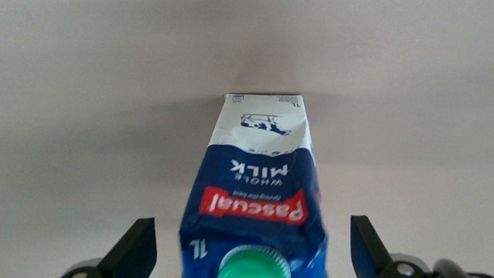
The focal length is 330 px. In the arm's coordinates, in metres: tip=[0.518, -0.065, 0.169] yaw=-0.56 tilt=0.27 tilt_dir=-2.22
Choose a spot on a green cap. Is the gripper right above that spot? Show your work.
Green cap: pixel (254, 273)
Spot straight below the gripper: (254, 211)
Gap right in the image ≈ 0.001 m
Gap up in the image ≈ -0.015 m
Image right, in the arm's axes = (cos(yaw), sin(yaw)) = (cos(-0.56), sin(-0.56)) = (0.847, -0.531)
Image up, in the arm's axes = (-sin(yaw), cos(yaw)) = (0.531, 0.847)
Move = gap right · image right + gap up · image up = 0.001 · (0.847, -0.531) + (-0.015) · (0.531, 0.847) = (-0.007, -0.013) m
Target = tip + move = (0.518, -0.065) + (-0.007, -0.013) = (0.511, -0.078) m
Length of the move = √((-0.007)² + (-0.013)²) = 0.015 m
Lined up (within 0.02 m)? 0.015 < 0.02, so yes
